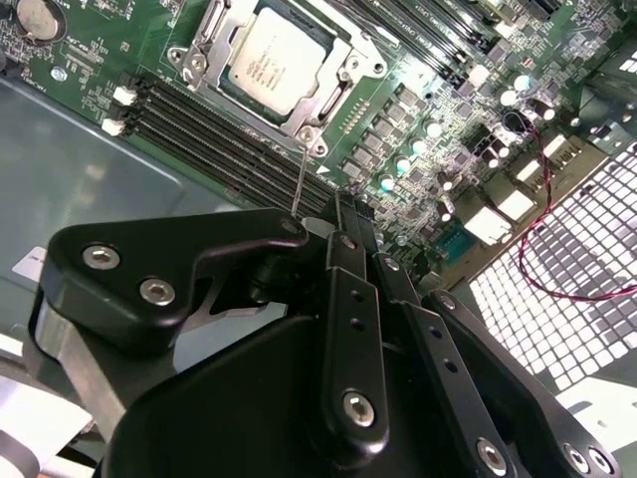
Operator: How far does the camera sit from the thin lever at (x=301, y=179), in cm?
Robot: 25 centimeters.
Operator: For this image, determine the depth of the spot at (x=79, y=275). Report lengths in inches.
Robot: 3 inches.
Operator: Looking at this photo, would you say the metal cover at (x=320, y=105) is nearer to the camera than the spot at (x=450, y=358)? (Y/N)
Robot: N.
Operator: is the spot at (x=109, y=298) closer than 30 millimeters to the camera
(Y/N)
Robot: N.
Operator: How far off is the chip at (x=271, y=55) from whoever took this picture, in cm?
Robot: 20 centimeters.
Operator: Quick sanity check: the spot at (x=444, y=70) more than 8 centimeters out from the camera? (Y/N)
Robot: Y.
